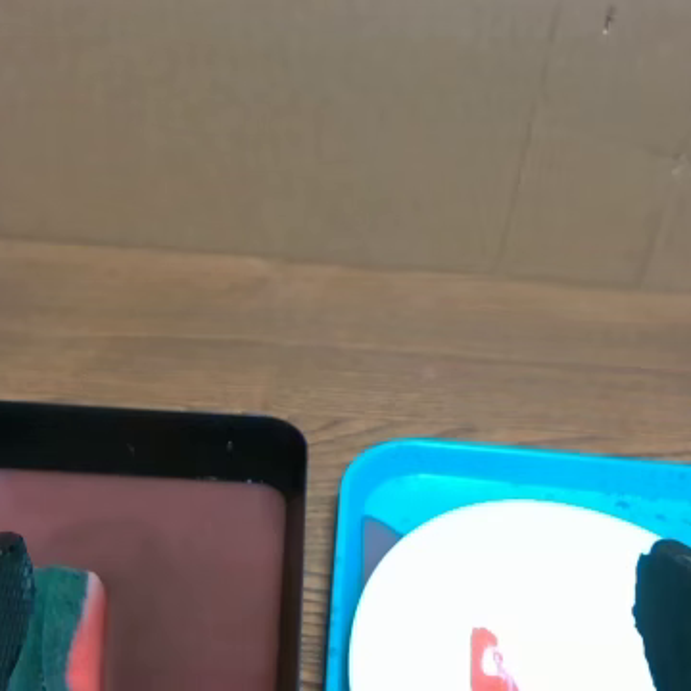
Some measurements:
From the wrist camera, does the light blue plate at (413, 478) show up left or right of the gripper?
right
How far forward, along the gripper's axis, is the light blue plate from the tips of the jaws?
215 mm
